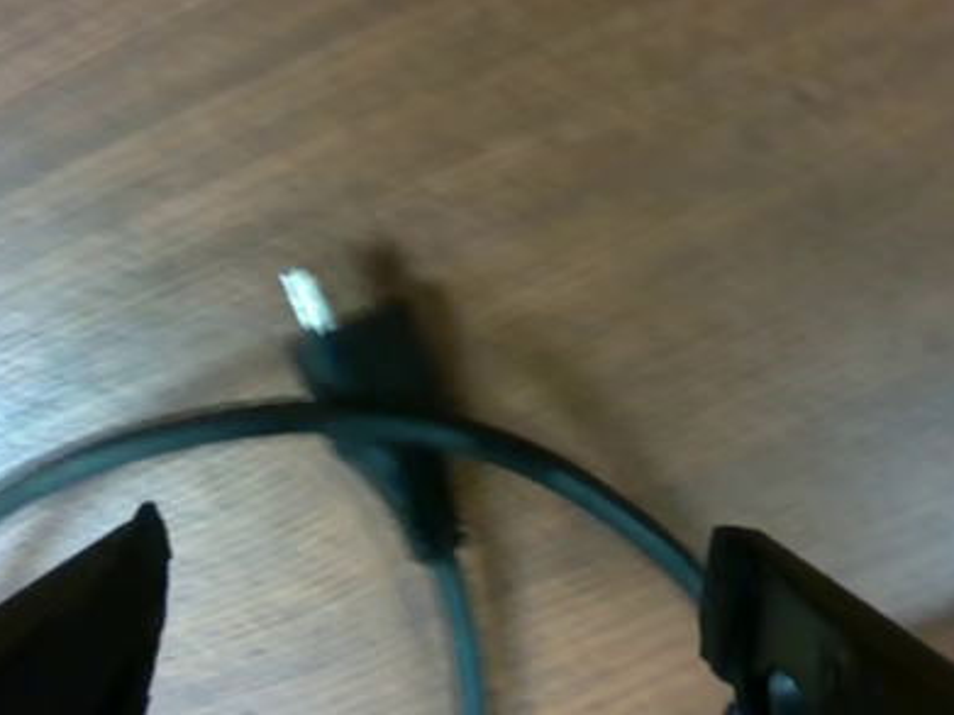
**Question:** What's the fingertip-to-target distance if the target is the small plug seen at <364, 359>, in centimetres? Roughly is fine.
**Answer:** Around 5 cm to the small plug seen at <364, 359>.

